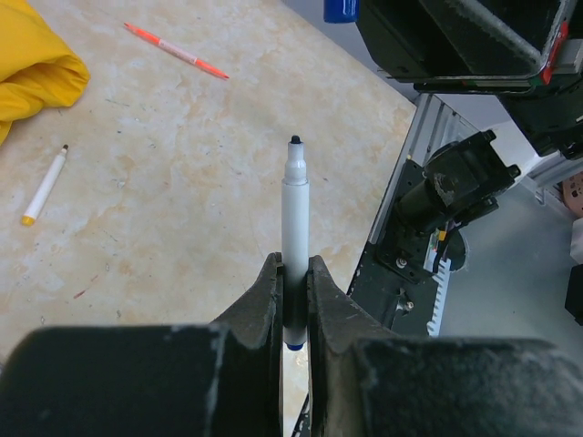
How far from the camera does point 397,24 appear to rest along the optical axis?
0.109m

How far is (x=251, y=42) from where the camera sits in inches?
20.77

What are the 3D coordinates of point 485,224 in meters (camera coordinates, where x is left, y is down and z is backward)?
(-0.309, 0.009, -0.576)

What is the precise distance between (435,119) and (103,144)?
1.809 feet

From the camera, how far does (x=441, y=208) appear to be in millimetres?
437

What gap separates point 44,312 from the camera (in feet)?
0.915

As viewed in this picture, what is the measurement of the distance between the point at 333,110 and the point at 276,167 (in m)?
0.162

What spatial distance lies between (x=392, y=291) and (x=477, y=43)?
362mm

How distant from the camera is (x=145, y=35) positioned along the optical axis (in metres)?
0.439

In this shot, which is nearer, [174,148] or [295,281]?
[295,281]

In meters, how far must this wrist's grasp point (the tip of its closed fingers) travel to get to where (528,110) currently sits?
0.163

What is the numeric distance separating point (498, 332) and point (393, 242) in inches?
7.68

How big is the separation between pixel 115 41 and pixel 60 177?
0.649 ft

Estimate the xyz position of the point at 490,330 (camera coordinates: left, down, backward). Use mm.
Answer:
(-262, 151, -476)

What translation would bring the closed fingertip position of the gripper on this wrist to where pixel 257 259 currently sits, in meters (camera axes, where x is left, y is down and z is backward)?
(0.042, 0.023, -0.230)

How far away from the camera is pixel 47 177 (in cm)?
31.6

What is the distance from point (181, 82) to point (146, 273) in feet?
0.808

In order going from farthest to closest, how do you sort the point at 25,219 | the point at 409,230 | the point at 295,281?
the point at 409,230, the point at 25,219, the point at 295,281

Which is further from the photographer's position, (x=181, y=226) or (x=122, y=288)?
(x=181, y=226)

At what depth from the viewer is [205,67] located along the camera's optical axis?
0.459 metres

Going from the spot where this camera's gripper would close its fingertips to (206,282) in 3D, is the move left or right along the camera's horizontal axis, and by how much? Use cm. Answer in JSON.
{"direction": "left", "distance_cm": 8.8}

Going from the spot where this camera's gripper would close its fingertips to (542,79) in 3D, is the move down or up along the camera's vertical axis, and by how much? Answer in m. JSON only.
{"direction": "up", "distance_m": 0.065}

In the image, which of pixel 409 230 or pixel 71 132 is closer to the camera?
pixel 71 132

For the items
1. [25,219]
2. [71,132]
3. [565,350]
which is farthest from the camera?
[565,350]

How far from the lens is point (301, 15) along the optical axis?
24.23 inches

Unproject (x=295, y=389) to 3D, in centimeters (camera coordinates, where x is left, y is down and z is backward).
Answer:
(0.1, 16.3, -33.8)

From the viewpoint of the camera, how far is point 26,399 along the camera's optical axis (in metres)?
0.031
